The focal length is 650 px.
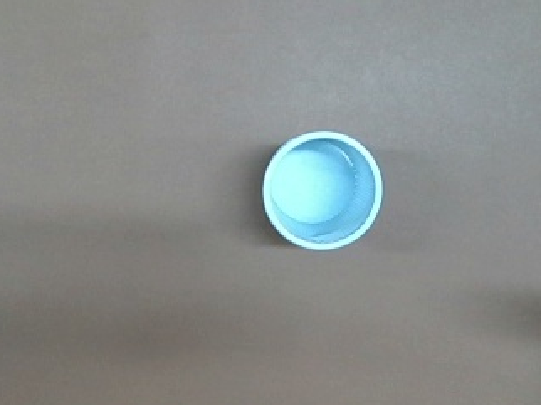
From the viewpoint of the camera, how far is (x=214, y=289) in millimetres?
600

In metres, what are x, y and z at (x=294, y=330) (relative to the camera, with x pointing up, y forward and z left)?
(-0.121, 0.606, -0.023)

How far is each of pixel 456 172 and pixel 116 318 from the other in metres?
0.339

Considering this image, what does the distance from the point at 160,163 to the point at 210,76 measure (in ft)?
0.292

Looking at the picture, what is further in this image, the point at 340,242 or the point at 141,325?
the point at 141,325

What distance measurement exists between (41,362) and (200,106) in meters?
0.285

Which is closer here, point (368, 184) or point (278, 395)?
point (368, 184)

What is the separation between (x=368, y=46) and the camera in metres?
0.585

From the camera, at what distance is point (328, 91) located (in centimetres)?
58.8

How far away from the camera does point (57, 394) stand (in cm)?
60.5

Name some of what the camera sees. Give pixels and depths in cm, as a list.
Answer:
- blue cup (321, 190): 59.2 cm

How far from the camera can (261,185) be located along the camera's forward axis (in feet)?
1.944

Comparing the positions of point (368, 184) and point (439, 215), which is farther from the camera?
point (439, 215)

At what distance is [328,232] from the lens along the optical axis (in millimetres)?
538

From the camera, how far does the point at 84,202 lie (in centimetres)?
59.0

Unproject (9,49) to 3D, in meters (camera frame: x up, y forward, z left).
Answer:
(0.135, 0.576, 0.231)

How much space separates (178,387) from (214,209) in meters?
0.175

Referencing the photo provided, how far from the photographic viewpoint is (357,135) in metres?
0.592
